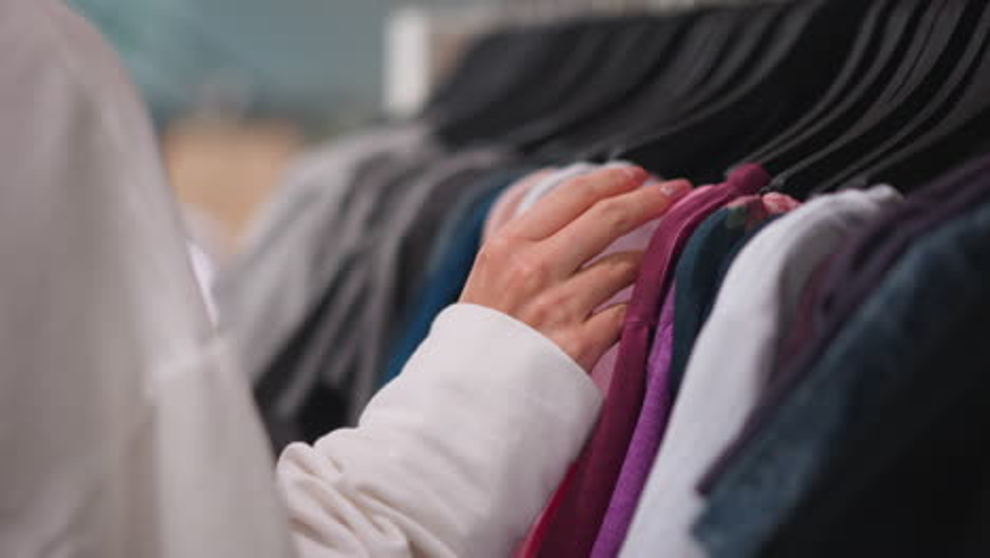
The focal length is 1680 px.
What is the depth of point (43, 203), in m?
0.92
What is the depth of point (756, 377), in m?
0.96
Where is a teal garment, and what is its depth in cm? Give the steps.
Pixel: (447, 271)
Edge pixels: (383, 383), (506, 172)
Apparent span = √((506 − 383)² + (383 − 172)²) = 244 px
Real span ≈ 19.0 cm
Depth = focal length × real span / apparent span = 1680 × 19.0 / 244 = 130.8 cm
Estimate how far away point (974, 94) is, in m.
1.08
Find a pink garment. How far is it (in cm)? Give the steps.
Pixel: (512, 201)
Edge pixels: (483, 239), (548, 168)
Apparent span = √((548 − 483)² + (239 − 168)²) = 96 px
Real span ≈ 7.2 cm
Depth = focal length × real span / apparent span = 1680 × 7.2 / 96 = 126.0 cm
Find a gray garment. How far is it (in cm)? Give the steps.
Pixel: (333, 311)
Edge pixels: (280, 447), (392, 157)
Apparent span = √((392 − 280)² + (447 − 157)²) = 311 px
Real span ≈ 28.0 cm
Depth = focal length × real span / apparent span = 1680 × 28.0 / 311 = 151.3 cm
